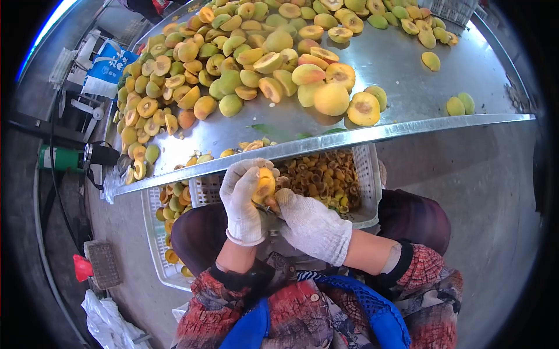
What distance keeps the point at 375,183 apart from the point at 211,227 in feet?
1.374

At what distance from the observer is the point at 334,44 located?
35.7 cm

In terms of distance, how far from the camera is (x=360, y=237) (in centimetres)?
21.1

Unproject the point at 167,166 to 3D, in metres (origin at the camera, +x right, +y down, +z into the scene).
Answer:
(-0.314, -0.019, 0.449)

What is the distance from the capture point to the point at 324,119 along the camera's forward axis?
34.7cm

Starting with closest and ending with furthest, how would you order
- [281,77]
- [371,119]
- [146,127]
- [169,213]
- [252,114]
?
1. [371,119]
2. [281,77]
3. [252,114]
4. [146,127]
5. [169,213]

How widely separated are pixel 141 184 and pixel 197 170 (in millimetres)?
234

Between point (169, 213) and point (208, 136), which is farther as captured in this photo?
point (169, 213)

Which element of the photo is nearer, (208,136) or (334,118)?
(334,118)

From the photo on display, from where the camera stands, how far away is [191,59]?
0.366 m

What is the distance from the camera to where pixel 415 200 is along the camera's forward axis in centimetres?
29.1

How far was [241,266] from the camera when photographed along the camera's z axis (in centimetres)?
25.2

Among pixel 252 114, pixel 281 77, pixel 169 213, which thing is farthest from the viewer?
pixel 169 213

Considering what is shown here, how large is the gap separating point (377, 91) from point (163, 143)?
0.583 meters

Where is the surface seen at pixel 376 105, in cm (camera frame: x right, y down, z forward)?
(19.3, -12.9, 28.2)

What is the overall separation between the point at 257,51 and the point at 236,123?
0.175 metres

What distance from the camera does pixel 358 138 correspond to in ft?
0.901

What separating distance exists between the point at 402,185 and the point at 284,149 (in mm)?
623

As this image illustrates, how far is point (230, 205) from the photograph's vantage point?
230 mm

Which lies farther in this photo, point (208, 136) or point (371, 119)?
point (208, 136)

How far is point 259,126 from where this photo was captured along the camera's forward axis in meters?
0.380

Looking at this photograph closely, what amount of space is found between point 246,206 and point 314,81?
244mm

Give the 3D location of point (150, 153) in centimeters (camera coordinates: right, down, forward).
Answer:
(-38.7, -6.2, 45.4)
